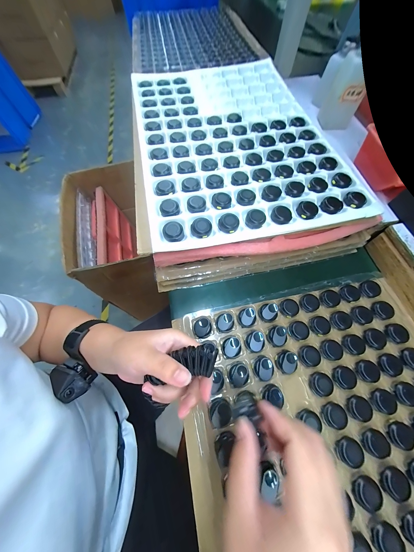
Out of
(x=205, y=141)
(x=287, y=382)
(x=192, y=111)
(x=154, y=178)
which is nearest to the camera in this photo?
(x=287, y=382)

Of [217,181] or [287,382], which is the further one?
[217,181]

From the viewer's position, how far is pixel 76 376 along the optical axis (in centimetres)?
23.1

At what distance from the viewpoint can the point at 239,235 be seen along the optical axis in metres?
0.271

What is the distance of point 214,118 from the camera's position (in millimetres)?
378

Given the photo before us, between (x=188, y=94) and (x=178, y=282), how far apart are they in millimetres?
423

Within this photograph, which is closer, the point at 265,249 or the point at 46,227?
the point at 265,249

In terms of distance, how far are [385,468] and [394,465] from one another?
13mm

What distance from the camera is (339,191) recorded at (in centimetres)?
30.2

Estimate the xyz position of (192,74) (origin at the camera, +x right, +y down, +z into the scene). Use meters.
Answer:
(-0.035, -0.478, 0.442)

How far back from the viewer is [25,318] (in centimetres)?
25.1

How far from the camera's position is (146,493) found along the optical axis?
38.2cm

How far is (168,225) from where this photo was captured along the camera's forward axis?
0.269 meters

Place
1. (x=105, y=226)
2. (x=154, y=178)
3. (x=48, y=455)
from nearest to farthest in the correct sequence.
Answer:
(x=48, y=455)
(x=154, y=178)
(x=105, y=226)

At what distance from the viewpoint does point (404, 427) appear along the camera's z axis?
240 millimetres

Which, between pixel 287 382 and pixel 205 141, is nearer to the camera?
pixel 287 382

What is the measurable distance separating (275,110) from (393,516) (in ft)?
2.119

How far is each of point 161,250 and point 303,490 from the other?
0.813 feet

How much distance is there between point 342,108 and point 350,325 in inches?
16.65

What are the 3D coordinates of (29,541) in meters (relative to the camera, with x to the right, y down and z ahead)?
(-0.140, 0.210, 0.147)

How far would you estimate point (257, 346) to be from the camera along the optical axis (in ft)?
0.894

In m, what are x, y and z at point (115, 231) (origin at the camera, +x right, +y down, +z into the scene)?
(-0.336, -0.164, 0.687)

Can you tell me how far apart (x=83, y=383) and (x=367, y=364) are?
38.9cm
